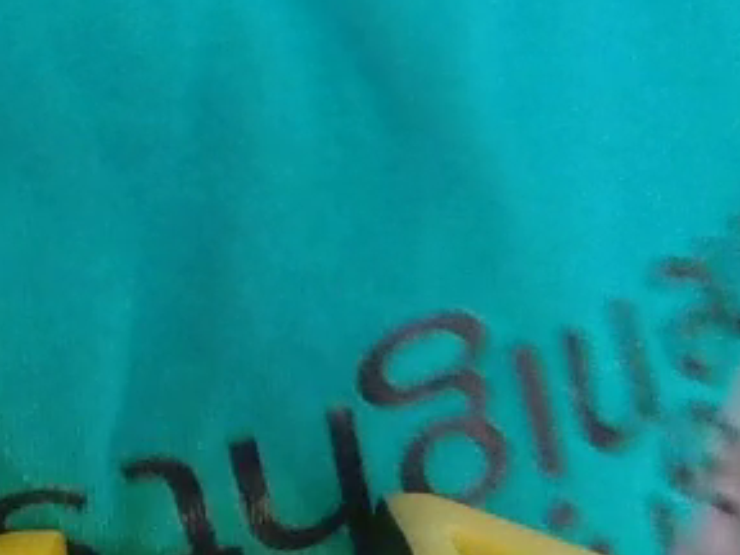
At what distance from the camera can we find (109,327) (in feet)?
0.347

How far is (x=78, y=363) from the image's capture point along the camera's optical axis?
0.341ft

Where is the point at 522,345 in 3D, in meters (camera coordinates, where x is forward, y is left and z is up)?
(0.130, -0.018, -0.008)

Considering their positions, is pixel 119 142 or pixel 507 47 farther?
pixel 507 47

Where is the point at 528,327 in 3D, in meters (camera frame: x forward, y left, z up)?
(0.131, -0.019, -0.006)

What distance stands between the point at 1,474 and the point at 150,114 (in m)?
0.041

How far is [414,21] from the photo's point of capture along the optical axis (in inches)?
4.93

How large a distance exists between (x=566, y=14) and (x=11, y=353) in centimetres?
8.8

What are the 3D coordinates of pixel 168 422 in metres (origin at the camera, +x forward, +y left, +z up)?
(0.108, 0.022, -0.016)

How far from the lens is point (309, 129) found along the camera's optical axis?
11.8 centimetres

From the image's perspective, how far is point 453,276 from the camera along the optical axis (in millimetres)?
127

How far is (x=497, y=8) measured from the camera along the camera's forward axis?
0.134 meters

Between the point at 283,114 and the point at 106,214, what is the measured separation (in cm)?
2.4

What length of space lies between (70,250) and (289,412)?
30 mm

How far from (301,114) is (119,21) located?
0.024m

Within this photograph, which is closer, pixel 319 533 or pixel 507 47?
pixel 319 533

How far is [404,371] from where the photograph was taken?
12.2cm

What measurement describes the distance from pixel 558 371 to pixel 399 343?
0.073 ft

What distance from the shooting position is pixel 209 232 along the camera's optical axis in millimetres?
111

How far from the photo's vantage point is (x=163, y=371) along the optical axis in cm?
10.9
